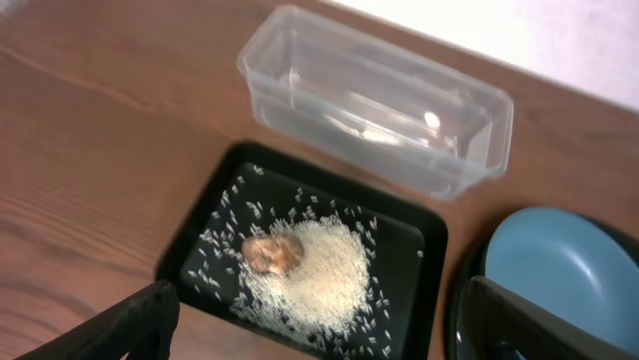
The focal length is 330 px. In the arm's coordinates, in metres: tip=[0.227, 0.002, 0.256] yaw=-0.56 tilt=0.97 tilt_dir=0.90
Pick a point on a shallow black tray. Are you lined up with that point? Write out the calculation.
Shallow black tray: pixel (413, 231)
Spot straight below the gripper: (276, 338)
Error right in the image ≈ 0.159 m
Error up in the image ≈ 0.123 m
Image right, in the arm's axes = (cos(yaw), sin(yaw)) = (cos(-0.56), sin(-0.56)) = (0.847, -0.531)
Image up, in the arm's axes = (-sin(yaw), cos(yaw)) = (0.531, 0.847)
Move = error right × image right + error up × image up = 0.159 × (0.847, -0.531) + 0.123 × (0.531, 0.847) = (0.200, 0.020) m
New position = tip + move = (0.227, 0.002) + (0.200, 0.020) = (0.427, 0.022) m
Length of the move = √(0.200² + 0.020²) = 0.201 m
Lined up (within 0.02 m)? 0.201 ≥ 0.02, so no
